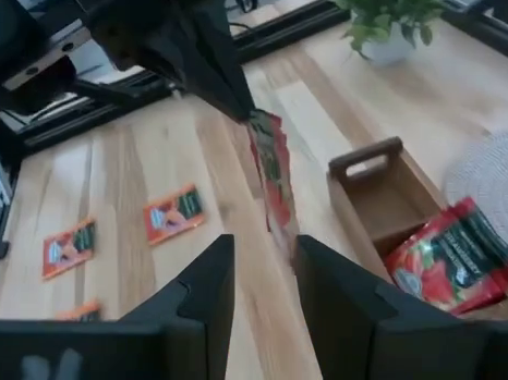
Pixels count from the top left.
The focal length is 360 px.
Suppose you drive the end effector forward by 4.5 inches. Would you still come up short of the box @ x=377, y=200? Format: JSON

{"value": true}

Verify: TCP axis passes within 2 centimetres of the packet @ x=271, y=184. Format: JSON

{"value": true}

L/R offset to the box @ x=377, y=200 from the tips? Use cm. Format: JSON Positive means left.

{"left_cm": -13.8}

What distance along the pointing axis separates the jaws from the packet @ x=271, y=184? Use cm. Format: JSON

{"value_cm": 5.8}

